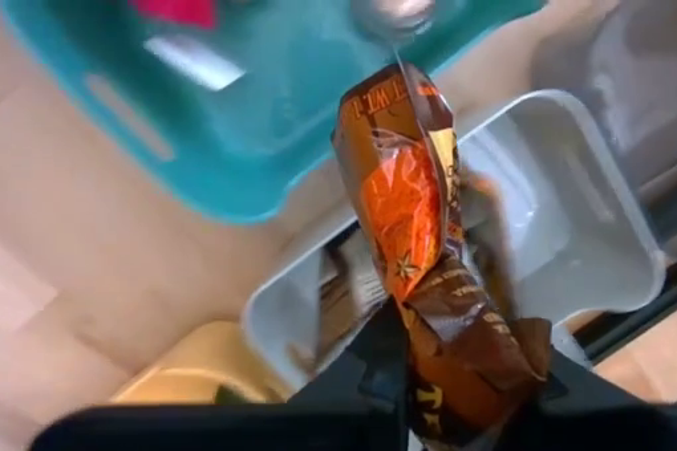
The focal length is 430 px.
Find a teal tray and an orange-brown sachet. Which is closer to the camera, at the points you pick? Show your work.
Teal tray: pixel (228, 143), depth ≈ 25.3 cm
Orange-brown sachet: pixel (477, 372), depth ≈ 7.2 cm
Compare the depths: 7.2 < 25.3
Answer: orange-brown sachet
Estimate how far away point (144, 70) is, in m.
0.227
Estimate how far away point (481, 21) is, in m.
0.211
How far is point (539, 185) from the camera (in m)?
0.286
